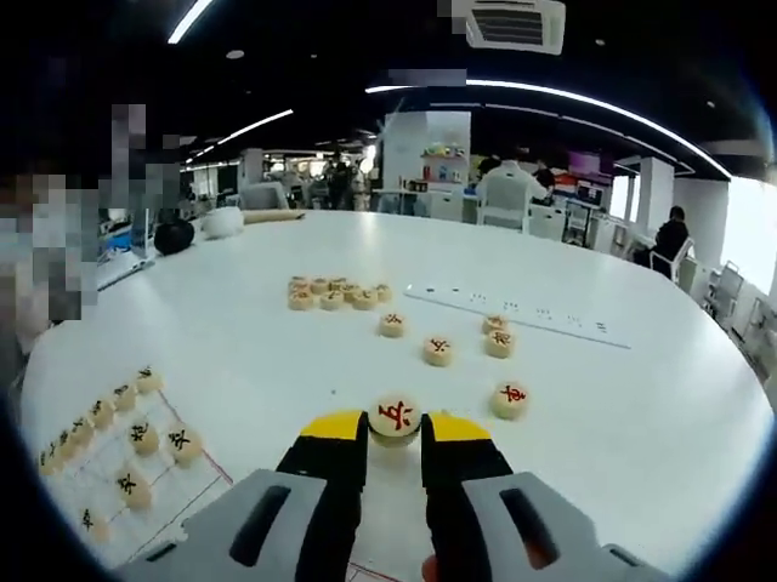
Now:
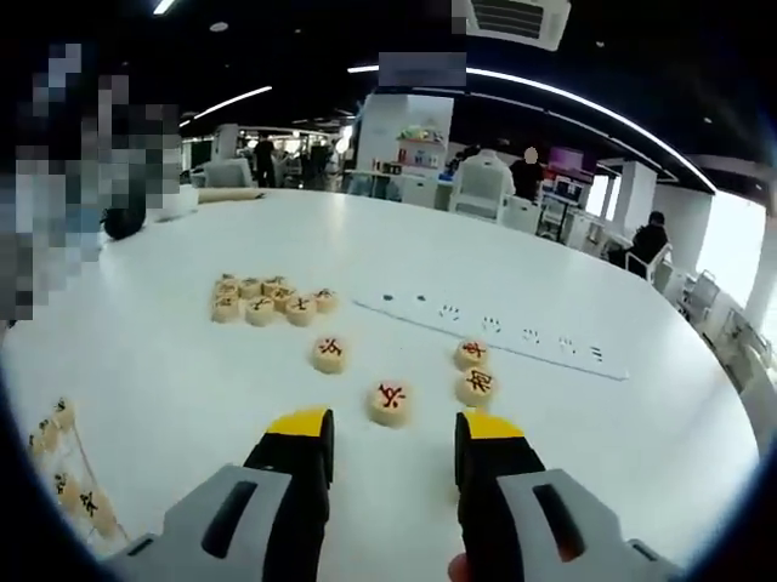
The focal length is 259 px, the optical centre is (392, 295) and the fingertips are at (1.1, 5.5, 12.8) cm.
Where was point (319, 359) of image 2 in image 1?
[385, 327]
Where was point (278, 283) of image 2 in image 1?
[343, 282]
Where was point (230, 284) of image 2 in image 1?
[302, 283]
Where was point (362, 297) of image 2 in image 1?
[410, 290]
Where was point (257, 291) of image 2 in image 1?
[326, 288]
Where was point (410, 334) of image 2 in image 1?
[449, 313]
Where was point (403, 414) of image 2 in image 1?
[447, 359]
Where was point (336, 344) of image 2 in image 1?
[397, 317]
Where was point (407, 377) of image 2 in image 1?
[448, 339]
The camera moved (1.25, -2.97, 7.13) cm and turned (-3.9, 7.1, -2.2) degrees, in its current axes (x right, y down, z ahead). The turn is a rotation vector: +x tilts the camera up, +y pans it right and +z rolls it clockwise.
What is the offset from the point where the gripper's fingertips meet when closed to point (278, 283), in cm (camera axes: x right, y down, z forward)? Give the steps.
In image 1: (343, 282)
Lens distortion: too large to triangulate
Depth by eye ~ 23.7 cm
Right of the camera ~ -11.2 cm
Down from the camera ~ -1.2 cm
From the fingertips = (right, down, depth) - fingertips = (-11.2, -1.2, 23.7) - (1.1, 5.5, 12.8) = (-12.3, -6.7, 10.9) cm
Between the fingers? no
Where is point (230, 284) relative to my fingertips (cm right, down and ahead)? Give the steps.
In image 1: (302, 283)
Lens distortion: too large to triangulate
Depth by eye ~ 22.1 cm
Right of the camera ~ -16.2 cm
Down from the camera ~ -1.1 cm
From the fingertips = (right, down, depth) - fingertips = (-16.2, -1.1, 22.1) - (1.1, 5.5, 12.8) = (-17.3, -6.6, 9.3) cm
Between the fingers? no
